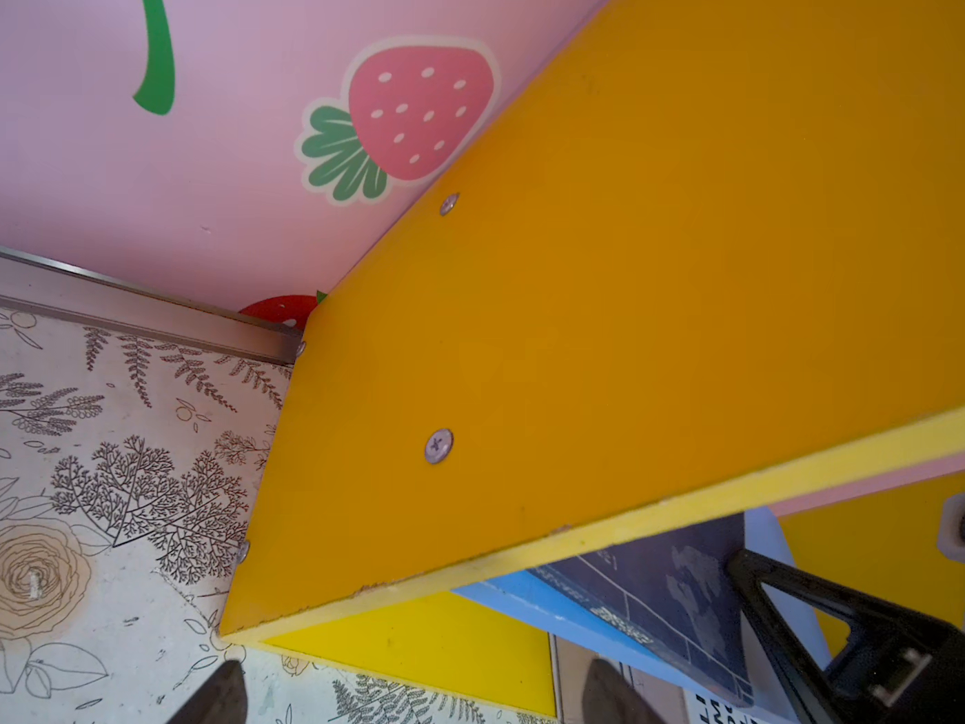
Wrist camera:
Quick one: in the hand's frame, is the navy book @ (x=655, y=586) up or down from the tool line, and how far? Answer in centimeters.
4.5 down

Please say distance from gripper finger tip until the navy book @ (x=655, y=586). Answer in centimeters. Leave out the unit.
12.5

